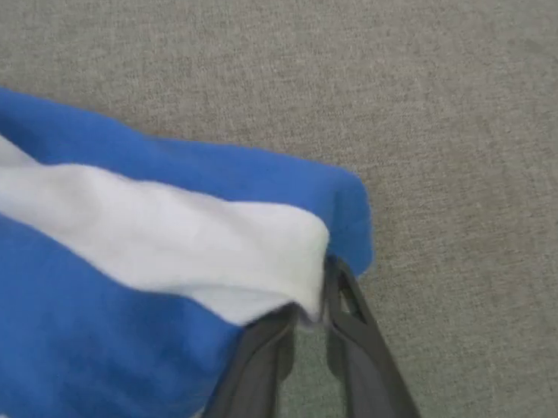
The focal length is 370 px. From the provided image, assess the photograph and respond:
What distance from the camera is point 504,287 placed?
13.6 centimetres

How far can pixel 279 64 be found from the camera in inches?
6.55

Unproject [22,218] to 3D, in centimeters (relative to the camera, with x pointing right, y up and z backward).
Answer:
(-7.7, -0.3, -11.7)

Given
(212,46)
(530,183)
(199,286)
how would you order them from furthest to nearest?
(212,46)
(530,183)
(199,286)

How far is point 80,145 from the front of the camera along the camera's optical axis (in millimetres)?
142

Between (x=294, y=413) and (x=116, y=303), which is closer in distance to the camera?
(x=116, y=303)

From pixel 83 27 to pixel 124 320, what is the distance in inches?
5.52

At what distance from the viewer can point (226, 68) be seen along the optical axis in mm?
166

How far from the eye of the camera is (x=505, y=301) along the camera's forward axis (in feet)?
0.441

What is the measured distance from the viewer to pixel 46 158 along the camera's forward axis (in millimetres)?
141

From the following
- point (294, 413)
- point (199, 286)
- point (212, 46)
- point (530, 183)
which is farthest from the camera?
point (212, 46)

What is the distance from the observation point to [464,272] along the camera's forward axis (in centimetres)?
13.7

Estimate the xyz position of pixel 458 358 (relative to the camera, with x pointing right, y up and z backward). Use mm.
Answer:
(65, -54, -129)

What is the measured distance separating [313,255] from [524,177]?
0.111 metres

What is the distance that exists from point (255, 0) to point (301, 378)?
16.7 cm

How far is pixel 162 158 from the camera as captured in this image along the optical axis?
134 millimetres

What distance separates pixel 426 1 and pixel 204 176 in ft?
0.478

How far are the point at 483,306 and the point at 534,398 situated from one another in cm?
3.7

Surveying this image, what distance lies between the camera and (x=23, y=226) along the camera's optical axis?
116mm

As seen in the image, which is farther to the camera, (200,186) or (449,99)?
(449,99)

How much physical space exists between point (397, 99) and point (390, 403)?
0.134 metres

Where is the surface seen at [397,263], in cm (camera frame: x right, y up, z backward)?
(4.4, -2.1, -13.8)

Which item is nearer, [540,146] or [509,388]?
[509,388]
